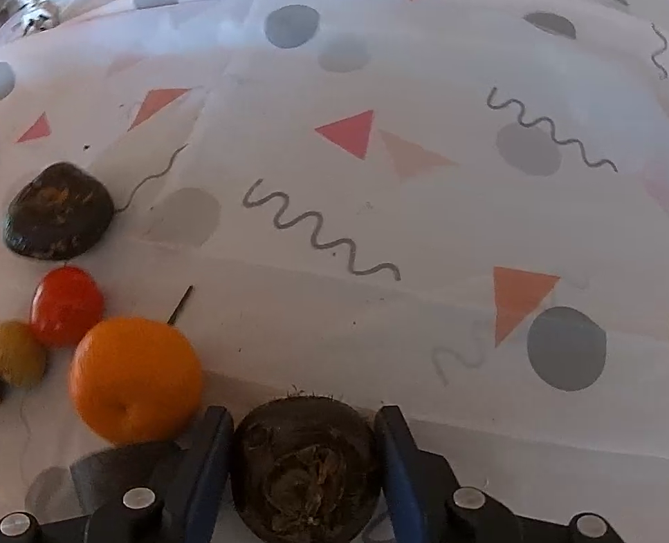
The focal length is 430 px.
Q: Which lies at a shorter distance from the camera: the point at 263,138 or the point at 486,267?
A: the point at 486,267
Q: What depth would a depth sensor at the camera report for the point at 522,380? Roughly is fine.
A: 12 centimeters
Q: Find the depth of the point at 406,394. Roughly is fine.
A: 12 centimeters
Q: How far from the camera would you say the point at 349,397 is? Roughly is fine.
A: 13 centimeters
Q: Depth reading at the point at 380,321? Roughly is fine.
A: 14 centimeters
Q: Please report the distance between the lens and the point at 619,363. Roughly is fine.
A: 12 centimeters
